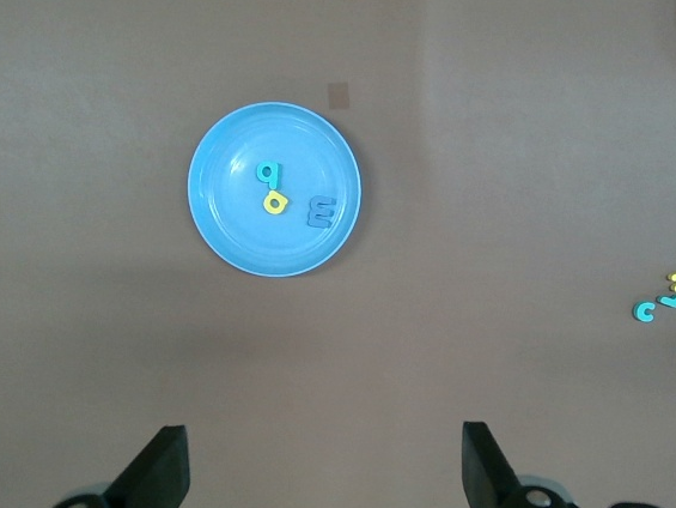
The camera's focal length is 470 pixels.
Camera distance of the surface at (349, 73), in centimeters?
About 53.7 cm.
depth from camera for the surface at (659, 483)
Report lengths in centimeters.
The depth is 59.2 cm.
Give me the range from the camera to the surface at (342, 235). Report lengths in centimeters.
Its depth is about 54.3 cm.
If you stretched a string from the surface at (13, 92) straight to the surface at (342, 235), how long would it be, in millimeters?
My estimate is 419 mm.
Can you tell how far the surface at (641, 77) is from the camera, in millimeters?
It's about 524 mm away.
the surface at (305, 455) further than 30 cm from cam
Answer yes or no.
yes
